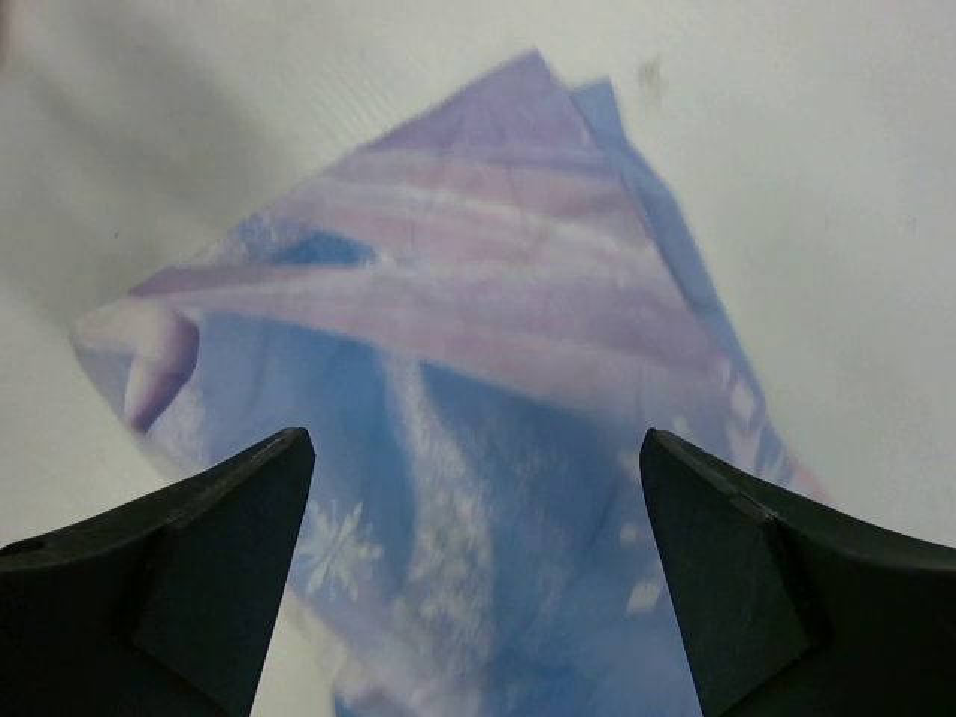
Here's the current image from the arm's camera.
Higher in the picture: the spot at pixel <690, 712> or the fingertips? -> The fingertips.
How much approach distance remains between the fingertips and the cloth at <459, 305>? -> 12 centimeters.
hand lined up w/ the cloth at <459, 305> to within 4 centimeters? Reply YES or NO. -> NO.
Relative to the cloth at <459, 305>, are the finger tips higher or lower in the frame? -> Lower.
